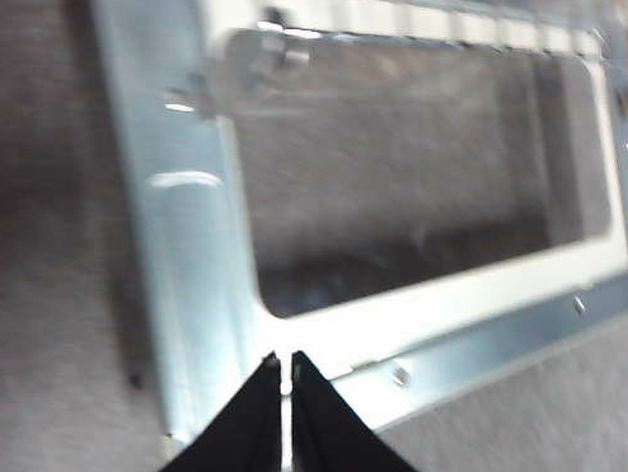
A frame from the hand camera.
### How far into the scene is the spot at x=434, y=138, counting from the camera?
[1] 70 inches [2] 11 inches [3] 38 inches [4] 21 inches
2

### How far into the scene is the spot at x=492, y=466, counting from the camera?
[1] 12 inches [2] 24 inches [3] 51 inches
1

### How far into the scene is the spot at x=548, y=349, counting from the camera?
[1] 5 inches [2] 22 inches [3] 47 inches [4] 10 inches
4

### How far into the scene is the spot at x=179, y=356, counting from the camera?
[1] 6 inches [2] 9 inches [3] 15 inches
1

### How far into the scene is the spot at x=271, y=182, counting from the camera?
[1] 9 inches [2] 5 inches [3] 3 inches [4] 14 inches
1

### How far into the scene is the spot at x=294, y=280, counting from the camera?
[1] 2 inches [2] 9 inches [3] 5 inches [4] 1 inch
2

